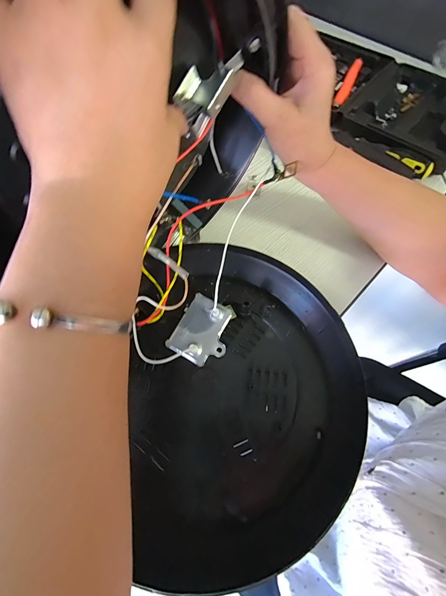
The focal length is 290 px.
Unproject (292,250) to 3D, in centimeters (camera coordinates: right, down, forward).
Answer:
(8.2, -5.6, 33.8)

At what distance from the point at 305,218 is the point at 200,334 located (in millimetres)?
201

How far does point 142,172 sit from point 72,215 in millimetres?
39

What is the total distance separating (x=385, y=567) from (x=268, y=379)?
146mm

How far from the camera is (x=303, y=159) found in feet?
0.814

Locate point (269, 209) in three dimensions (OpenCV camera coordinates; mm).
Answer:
(59, -112, 361)

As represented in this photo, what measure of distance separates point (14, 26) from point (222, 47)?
0.559 ft

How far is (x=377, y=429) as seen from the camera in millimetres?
421

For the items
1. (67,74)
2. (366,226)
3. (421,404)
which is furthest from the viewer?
(421,404)

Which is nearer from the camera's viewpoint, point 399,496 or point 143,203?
point 143,203

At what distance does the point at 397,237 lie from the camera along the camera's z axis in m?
0.287

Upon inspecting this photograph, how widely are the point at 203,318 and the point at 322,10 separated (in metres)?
0.753

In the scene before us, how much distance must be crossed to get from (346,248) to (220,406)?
0.231 metres

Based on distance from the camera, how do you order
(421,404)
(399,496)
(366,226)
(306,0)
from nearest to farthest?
(399,496), (366,226), (421,404), (306,0)

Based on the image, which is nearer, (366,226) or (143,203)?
(143,203)

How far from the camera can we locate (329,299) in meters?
0.311

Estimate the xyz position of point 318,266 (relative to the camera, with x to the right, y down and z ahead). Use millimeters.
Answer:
(110, -36, 329)

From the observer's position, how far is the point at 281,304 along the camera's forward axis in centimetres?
29.6

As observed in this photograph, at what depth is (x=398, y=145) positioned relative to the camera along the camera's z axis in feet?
1.264

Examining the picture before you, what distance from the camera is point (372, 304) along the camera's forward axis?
0.703 meters

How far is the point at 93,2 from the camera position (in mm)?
111

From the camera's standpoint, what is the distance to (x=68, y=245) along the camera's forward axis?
0.122m

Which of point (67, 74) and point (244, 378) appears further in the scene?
point (244, 378)
